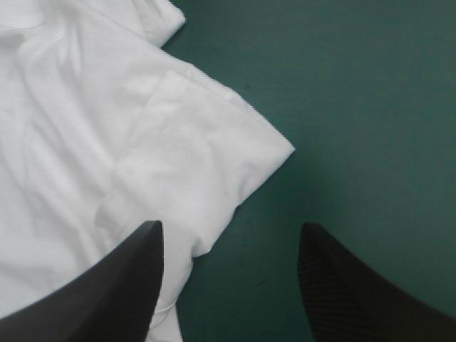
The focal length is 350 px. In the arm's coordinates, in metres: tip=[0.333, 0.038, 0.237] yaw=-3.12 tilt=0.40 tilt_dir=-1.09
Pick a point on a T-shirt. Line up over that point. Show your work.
T-shirt: at (121, 137)
Where the gripper would land: (265, 195)
Gap right in the picture ≈ -0.117 m
Gap up in the picture ≈ 0.044 m
Picture right, in the arm's axes = (cos(yaw), sin(yaw)) = (cos(-3.12), sin(-3.12)) = (-1.000, -0.022)
Picture up, in the arm's axes = (-sin(yaw), cos(yaw)) = (0.022, -1.000)
Move = gap right × picture right + gap up × picture up = -0.117 × (-1.000, -0.022) + 0.044 × (0.022, -1.000) = (0.118, -0.041) m
New position = tip + move = (0.333, 0.038) + (0.118, -0.041) = (0.451, -0.003) m
Distance to move = √(0.118² + (-0.041)²) = 0.125 m
Already lined up (within 0.02 m)? 0.125 ≥ 0.02, so no
